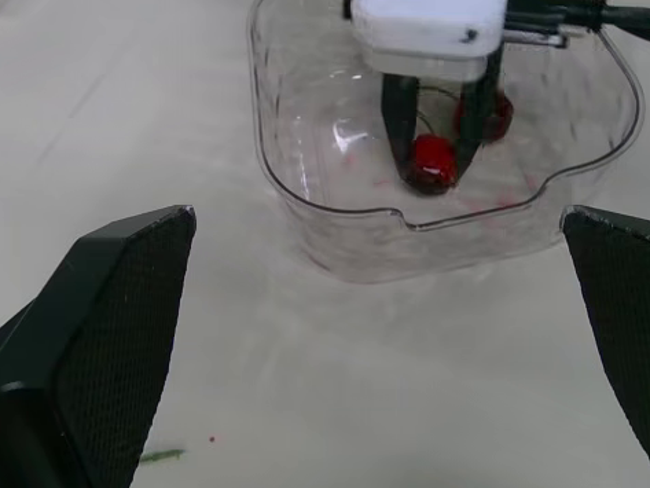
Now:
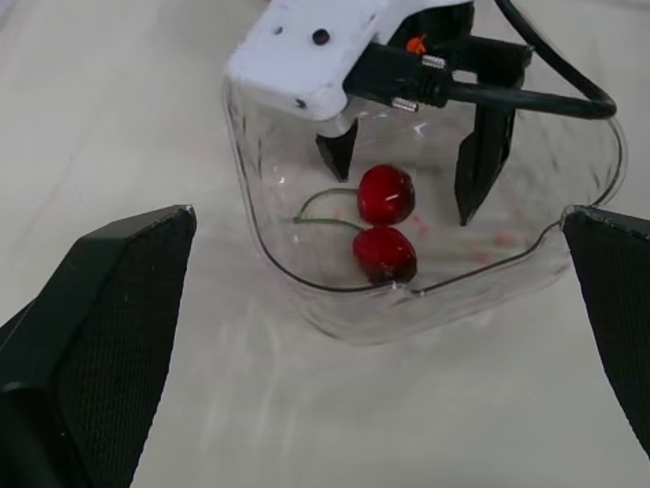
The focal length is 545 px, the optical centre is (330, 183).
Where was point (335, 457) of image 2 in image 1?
[315, 380]
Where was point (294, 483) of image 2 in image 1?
[273, 399]
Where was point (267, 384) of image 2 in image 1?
[258, 306]
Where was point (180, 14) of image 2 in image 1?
out of view
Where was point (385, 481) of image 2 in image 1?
[360, 407]
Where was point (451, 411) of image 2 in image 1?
[433, 351]
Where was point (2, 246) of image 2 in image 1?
[21, 156]
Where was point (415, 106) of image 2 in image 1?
moved
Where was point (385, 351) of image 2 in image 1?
[377, 288]
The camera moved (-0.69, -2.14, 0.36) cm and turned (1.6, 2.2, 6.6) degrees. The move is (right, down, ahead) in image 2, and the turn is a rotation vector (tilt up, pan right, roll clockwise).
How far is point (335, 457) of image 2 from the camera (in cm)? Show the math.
Same point in image 1: (315, 380)
Lens distortion: small
With the camera's turn undone = (315, 380) rotated by (-1.6, -2.2, -6.6) degrees = (318, 399)
Parallax in y = 399 - 457 = -58 px
Pixels from centre = 399 - 183 = 216 px
Depth = (focal length * move down - pixels from centre * move ahead) / parallax = (545 * (-2.14) - 216 * 0.36) / (-58) = (-1166.3 - 77.76) / (-58) = -1244.06 / (-58) = 21.4 cm
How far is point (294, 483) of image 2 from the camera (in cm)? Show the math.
Same point in image 1: (273, 399)
Lens distortion: small
With the camera's turn undone = (273, 399) rotated by (-1.6, -2.2, -6.6) degrees = (278, 424)
Parallax in y = 424 - 483 = -59 px
Pixels from centre = 424 - 183 = 241 px
Depth = (focal length * move down - pixels from centre * move ahead) / parallax = (545 * (-2.14) - 241 * 0.36) / (-59) = (-1166.3 - 86.76) / (-59) = -1253.06 / (-59) = 21.2 cm
